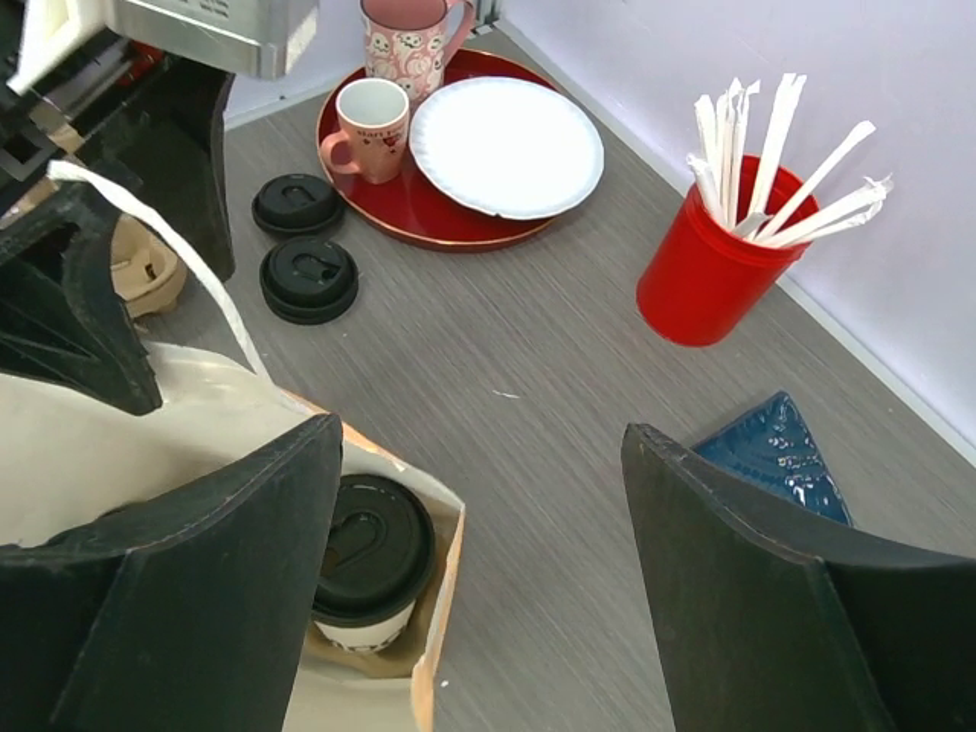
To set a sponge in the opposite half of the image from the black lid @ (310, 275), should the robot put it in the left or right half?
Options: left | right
right
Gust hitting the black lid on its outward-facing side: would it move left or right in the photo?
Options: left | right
right
